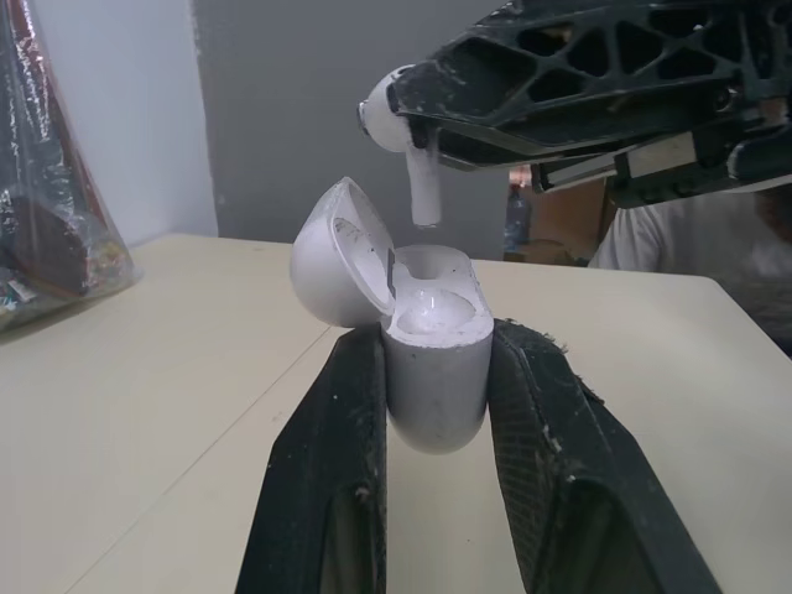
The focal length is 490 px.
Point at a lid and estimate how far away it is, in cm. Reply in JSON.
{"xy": [342, 256], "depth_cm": 8.6}
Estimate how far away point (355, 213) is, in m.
0.097
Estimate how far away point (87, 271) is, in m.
0.483
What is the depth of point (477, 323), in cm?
8.5
